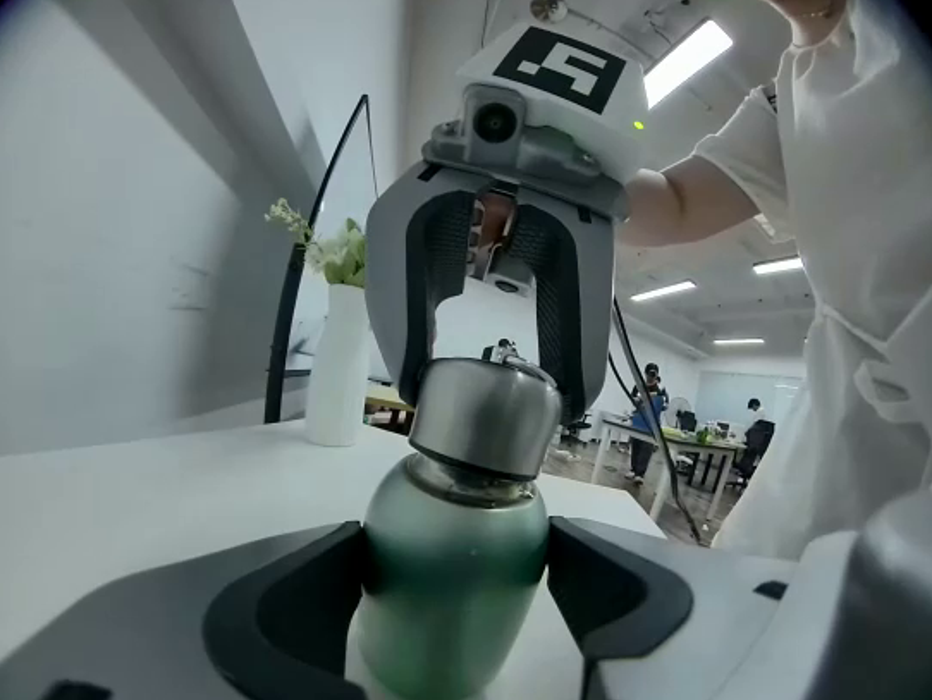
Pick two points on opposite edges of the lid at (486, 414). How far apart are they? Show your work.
Real span ≈ 3.6 cm
Edges: (472, 468), (500, 363)
Span in the image = √((500 − 472)² + (468 − 363)²) = 109 px
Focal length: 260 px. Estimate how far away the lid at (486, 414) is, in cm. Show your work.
Depth = focal length × real span ÷ span in the image = 260 × 3.6 ÷ 109 = 8.6 cm
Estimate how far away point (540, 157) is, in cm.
8.9
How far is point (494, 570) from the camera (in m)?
0.082
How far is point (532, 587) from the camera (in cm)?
9.1
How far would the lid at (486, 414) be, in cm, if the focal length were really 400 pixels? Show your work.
Depth = focal length × real span ÷ span in the image = 400 × 3.6 ÷ 109 = 13.2 cm
